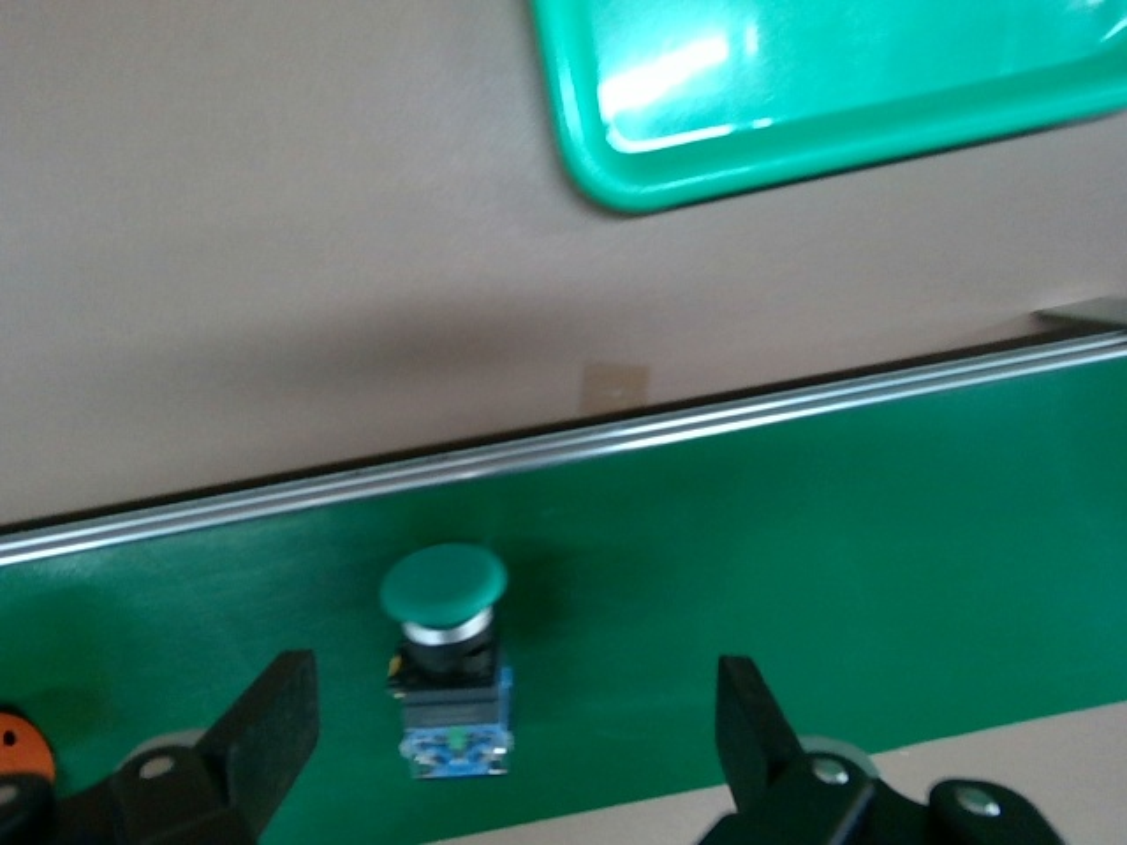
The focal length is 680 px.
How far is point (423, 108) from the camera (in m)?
0.26
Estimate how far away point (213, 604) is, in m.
0.23
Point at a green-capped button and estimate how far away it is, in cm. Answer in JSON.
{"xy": [441, 585], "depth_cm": 22.4}
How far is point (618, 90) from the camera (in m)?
0.26
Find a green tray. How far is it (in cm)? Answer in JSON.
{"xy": [687, 101], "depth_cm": 26.2}
